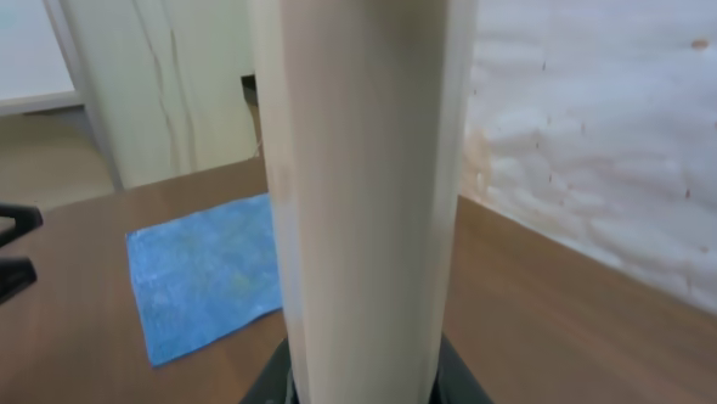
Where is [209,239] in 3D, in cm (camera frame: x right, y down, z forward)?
(-21.8, 5.4, 58.4)

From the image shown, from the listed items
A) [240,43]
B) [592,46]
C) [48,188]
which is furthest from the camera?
[240,43]

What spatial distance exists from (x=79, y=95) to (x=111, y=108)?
0.113 m

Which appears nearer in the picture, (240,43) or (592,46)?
(592,46)

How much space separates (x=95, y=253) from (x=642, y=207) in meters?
0.708

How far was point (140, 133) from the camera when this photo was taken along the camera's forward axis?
4.569 ft

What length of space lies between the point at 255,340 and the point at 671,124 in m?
0.473

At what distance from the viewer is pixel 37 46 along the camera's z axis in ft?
3.645

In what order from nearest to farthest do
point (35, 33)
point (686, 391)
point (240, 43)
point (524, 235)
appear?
1. point (686, 391)
2. point (524, 235)
3. point (35, 33)
4. point (240, 43)

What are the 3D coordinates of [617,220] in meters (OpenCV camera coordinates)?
(0.305, 0.022, 0.461)

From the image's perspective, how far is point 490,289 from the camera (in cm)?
45.4

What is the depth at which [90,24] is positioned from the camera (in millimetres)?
1201

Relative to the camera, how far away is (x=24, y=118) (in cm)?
113.9

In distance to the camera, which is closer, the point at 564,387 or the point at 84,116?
the point at 564,387

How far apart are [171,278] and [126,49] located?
43.48 inches

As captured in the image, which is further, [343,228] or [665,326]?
[665,326]

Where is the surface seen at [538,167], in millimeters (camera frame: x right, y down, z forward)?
(243, -47, 533)

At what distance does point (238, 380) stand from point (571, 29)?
1.687 ft

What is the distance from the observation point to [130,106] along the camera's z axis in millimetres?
1346

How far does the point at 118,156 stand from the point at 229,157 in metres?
0.421

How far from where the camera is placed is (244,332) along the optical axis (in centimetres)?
41.4

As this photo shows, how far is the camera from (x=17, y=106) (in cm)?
109.4

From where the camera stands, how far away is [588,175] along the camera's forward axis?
1.569 ft
